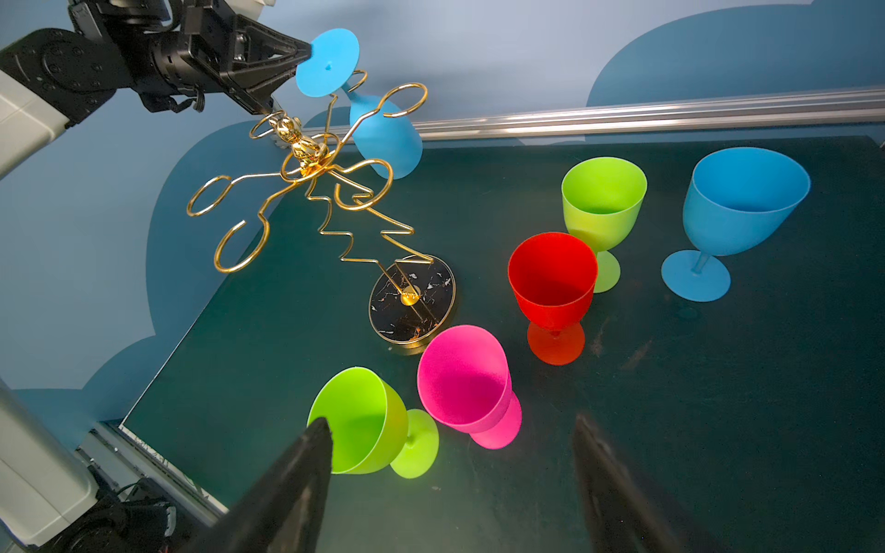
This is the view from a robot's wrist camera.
Q1. Facing the lens head-on, would the blue cup at [751, 185] be off to your left or right?
A1. left

Q2. From the camera's view, to catch the blue cup at [751, 185] before it topples sideways into the green cup at [604, 185], put the support on its right or left side?
A2. left

Q3. Splitting the image down the middle, would the right piece hold less or more of the green cup at [604, 185] than the left piece?
A3. more

